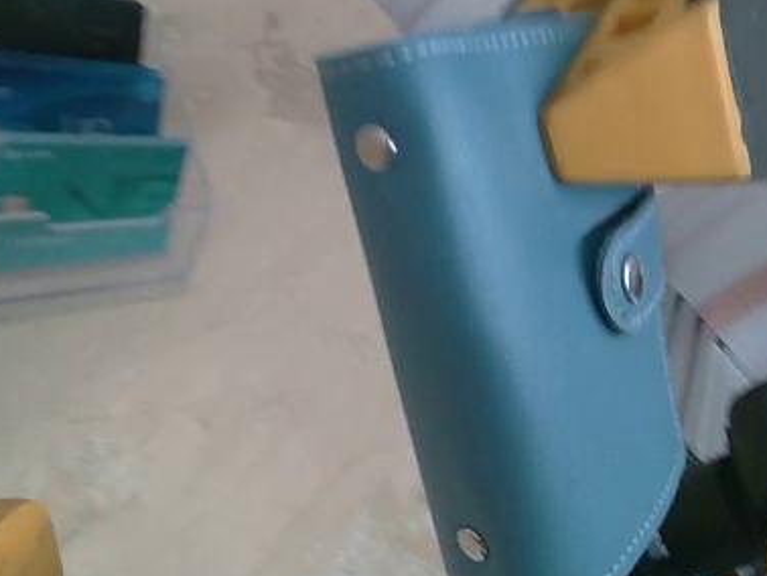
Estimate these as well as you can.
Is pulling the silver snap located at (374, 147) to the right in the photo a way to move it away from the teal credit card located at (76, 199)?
yes
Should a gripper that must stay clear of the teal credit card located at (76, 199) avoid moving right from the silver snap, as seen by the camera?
no
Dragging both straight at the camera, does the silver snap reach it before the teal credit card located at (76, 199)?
yes
